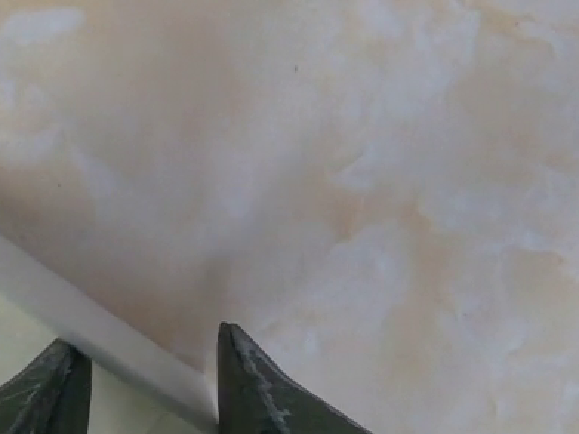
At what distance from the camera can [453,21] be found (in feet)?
0.527

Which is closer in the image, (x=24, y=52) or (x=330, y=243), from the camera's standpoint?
(x=24, y=52)

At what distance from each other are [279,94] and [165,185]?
0.111 ft

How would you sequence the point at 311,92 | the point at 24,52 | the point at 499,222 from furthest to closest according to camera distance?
the point at 499,222 → the point at 311,92 → the point at 24,52

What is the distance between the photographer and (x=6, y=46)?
13.2 cm

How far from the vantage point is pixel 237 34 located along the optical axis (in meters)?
0.146

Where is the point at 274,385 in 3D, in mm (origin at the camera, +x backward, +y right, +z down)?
(-105, -3, 28)

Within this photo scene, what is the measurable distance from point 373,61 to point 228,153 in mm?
40

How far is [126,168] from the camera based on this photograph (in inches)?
5.71

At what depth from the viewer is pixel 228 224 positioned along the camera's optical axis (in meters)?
0.155

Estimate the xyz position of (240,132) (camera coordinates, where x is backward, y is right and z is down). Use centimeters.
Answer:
(-15.1, -1.2, -2.0)

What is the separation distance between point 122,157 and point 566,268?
0.122 meters

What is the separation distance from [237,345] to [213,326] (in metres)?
0.035

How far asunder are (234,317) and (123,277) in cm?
3.0

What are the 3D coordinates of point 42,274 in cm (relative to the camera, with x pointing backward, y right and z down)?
(-14.2, -5.8, 1.3)

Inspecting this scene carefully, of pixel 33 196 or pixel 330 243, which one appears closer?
pixel 33 196

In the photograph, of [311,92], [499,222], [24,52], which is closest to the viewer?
[24,52]

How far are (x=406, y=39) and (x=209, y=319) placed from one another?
0.267ft

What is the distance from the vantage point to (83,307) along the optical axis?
0.145 metres

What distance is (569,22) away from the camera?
16.9 cm

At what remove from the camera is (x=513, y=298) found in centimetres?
18.3

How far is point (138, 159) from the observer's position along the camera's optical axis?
5.73 inches

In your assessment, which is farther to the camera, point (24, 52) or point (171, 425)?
point (171, 425)
